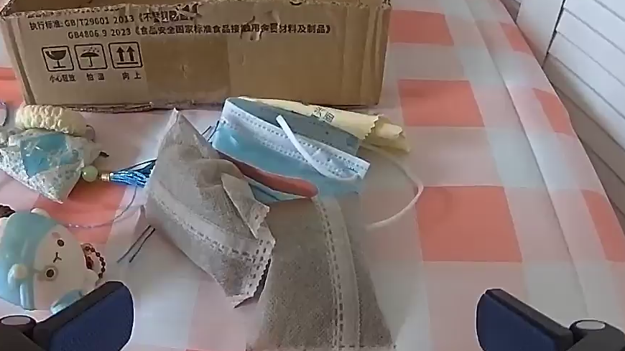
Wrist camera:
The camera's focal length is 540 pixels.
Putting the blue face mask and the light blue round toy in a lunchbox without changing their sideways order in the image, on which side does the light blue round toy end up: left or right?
left

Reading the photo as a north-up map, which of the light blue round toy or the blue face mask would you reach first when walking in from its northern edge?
the blue face mask

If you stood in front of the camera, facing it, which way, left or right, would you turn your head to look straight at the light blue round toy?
right

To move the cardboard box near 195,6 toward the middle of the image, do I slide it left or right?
right

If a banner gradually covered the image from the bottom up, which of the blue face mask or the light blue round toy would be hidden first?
the light blue round toy

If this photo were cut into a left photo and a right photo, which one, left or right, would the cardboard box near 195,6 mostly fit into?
left

